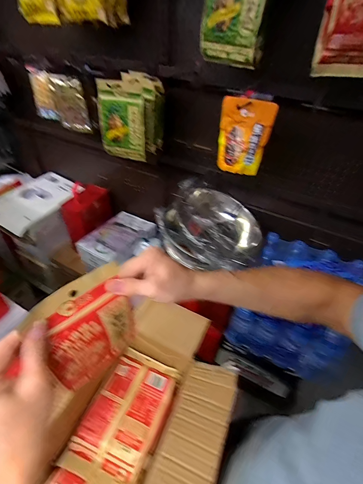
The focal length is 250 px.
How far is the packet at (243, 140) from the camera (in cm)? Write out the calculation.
Endpoints: (251, 98), (236, 174)
Physical span: about 23.0 cm
Span in the image = sqrt((251 - 236)^2 + (174 - 98)^2) = 77 px
Depth = focal length * physical span / span in the image = 250 * 23.0 / 77 = 74.7 cm
